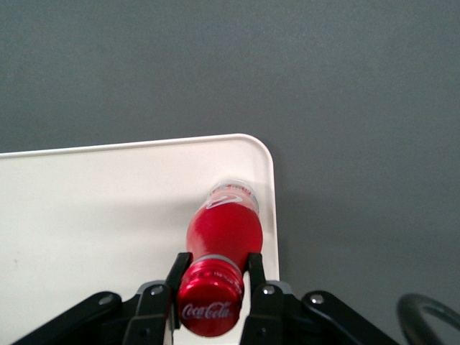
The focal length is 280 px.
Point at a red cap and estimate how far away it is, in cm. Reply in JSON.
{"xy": [210, 295], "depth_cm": 10.7}
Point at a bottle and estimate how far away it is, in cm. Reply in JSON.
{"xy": [224, 233], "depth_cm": 15.3}
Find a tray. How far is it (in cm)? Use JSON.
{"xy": [95, 217], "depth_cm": 30.5}
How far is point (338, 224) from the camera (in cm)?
30.1
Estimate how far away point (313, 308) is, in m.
0.096
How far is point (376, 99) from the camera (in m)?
0.274
